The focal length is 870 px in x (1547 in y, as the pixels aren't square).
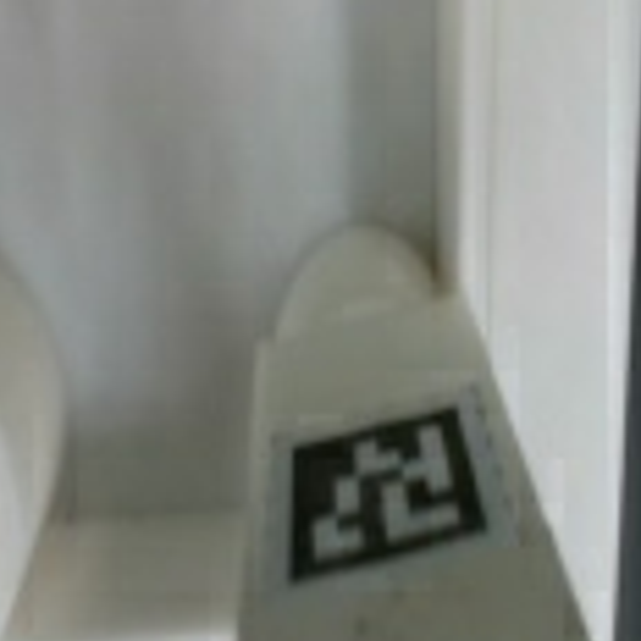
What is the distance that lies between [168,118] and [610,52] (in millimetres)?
70

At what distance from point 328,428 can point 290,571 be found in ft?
0.07

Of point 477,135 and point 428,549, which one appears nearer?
point 428,549

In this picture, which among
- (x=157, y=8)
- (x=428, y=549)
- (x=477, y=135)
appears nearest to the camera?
(x=428, y=549)

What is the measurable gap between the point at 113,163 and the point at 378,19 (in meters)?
0.05

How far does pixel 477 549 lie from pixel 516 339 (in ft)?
0.14

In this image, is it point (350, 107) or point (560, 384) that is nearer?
point (560, 384)

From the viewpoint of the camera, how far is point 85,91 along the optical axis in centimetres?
14.4

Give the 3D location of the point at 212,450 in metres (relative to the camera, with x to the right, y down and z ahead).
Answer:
(-0.019, 0.013, 0.155)

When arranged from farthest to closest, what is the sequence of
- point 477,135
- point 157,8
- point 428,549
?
point 157,8
point 477,135
point 428,549

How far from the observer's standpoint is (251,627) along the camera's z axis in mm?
85

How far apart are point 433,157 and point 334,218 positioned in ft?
0.06

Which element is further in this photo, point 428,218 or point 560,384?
point 428,218

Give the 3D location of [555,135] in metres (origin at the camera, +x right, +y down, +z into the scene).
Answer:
(0.032, -0.014, 0.120)

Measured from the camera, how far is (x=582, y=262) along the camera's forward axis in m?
0.12

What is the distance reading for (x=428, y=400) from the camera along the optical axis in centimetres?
10.7

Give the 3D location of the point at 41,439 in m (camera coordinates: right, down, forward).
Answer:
(-0.045, 0.011, 0.144)

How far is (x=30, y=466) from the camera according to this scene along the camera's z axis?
0.14m

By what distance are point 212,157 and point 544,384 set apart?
0.06m

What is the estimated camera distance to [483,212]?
122mm

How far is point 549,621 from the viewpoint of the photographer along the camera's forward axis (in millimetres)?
75

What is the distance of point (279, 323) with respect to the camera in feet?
0.49

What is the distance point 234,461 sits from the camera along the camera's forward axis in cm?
15.5
